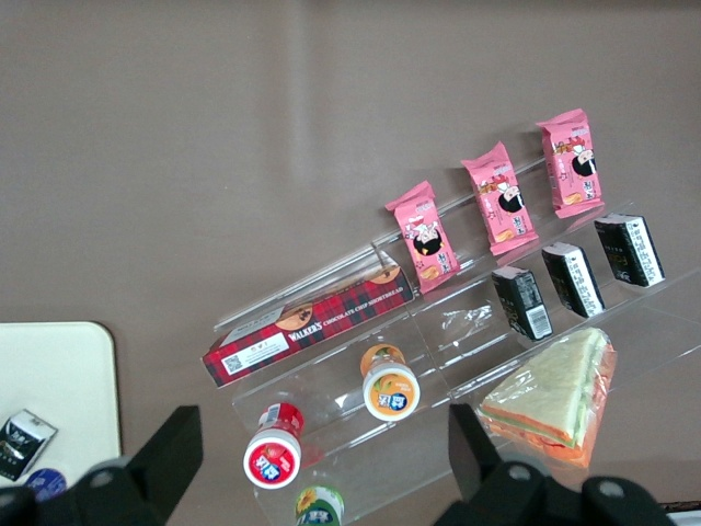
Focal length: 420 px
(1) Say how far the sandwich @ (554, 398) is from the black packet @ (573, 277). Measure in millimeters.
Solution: 137 mm
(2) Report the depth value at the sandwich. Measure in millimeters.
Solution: 358 mm
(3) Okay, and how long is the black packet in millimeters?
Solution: 85 mm
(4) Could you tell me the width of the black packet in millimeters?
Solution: 43 mm
